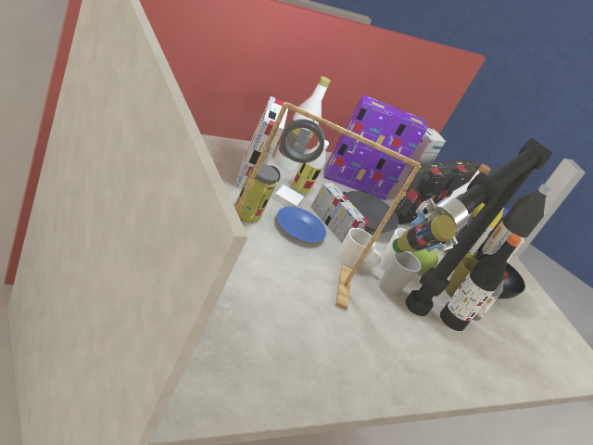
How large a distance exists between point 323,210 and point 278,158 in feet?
0.823

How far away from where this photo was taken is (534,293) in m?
2.129

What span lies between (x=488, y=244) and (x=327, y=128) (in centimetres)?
68.9

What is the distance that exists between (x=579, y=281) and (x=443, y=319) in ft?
8.505

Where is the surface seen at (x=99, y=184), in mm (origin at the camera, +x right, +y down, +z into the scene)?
(-412, -79, 1448)

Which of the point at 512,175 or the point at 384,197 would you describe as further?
the point at 384,197

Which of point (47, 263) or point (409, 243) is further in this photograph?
point (47, 263)

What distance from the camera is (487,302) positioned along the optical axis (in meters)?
1.846

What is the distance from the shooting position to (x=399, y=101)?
8.012 ft

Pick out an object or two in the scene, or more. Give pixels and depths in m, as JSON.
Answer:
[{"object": "bottle", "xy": [309, 172], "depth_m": 1.962}, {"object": "jar", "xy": [258, 193], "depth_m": 1.751}]

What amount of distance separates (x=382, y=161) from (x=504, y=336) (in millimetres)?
628

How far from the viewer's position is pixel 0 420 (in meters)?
1.968

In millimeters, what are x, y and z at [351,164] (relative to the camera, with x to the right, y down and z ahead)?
(169, -178, 2124)

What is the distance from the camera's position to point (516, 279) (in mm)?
2051

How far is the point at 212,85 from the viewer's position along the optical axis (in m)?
2.112

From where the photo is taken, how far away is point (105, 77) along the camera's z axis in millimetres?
1462

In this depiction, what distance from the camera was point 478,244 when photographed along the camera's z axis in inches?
80.71

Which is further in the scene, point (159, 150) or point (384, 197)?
point (384, 197)
